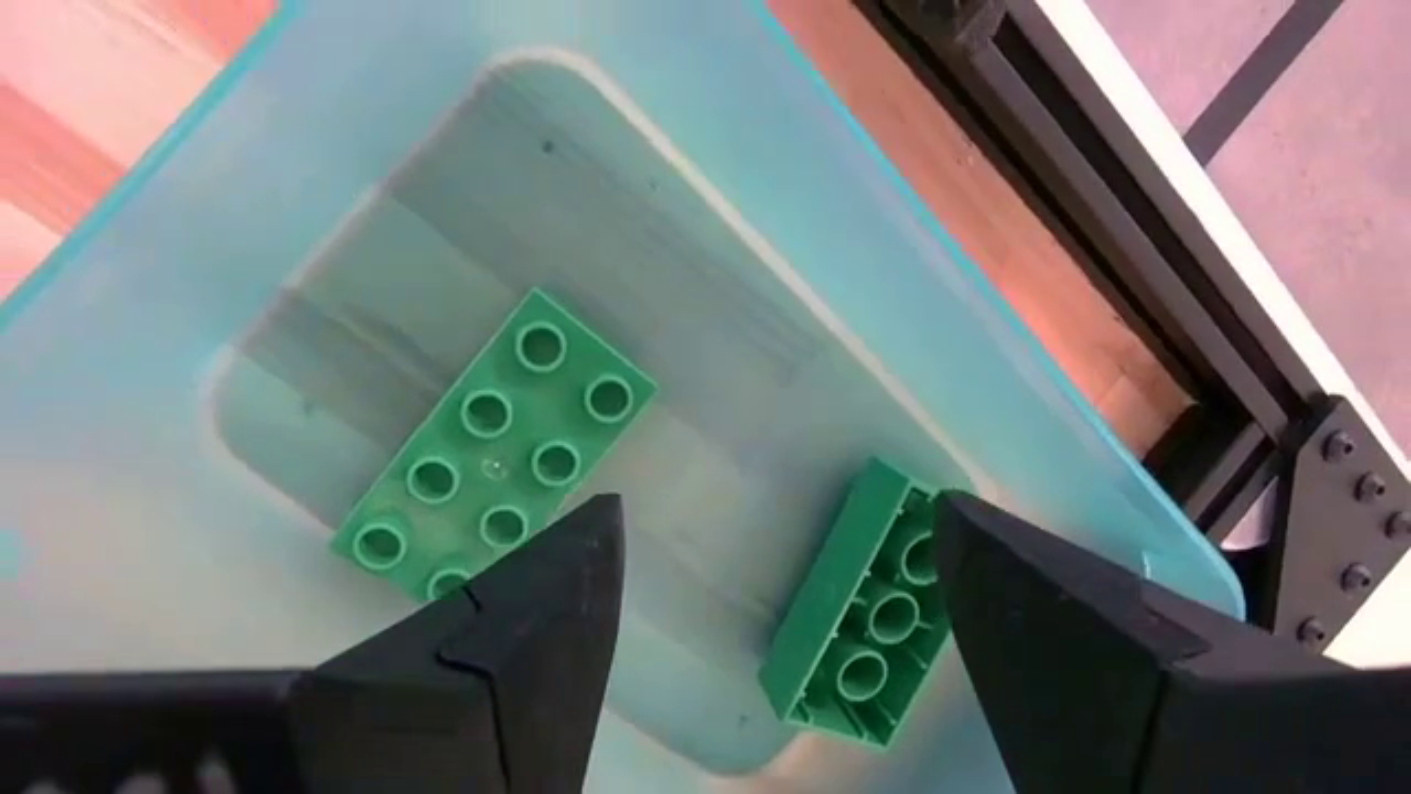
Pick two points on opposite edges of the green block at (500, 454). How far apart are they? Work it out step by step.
Actual size ≈ 6.5 cm
Edges: (395, 581), (596, 338)
Apparent size = √((596 - 395)² + (581 - 338)²) = 315 px
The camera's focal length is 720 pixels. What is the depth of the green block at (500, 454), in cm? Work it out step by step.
Depth = focal length · actual size / apparent size = 720 · 6.5 / 315 = 14.9 cm
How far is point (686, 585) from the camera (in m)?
0.182
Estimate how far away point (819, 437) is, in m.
0.183
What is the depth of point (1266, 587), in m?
0.200
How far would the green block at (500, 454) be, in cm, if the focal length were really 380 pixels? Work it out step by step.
Depth = focal length · actual size / apparent size = 380 · 6.5 / 315 = 7.8 cm
